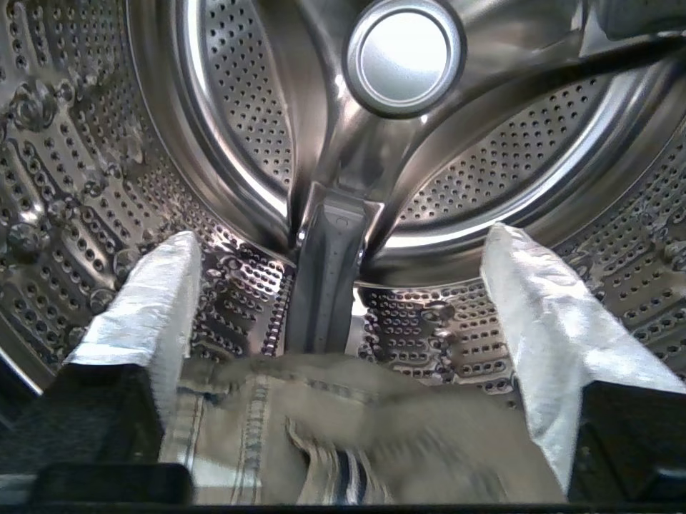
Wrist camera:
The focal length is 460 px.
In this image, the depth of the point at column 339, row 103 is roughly 0.525 metres.
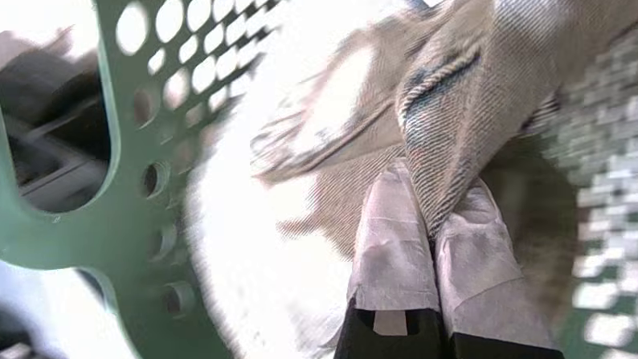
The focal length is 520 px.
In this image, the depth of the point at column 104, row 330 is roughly 0.413 metres.
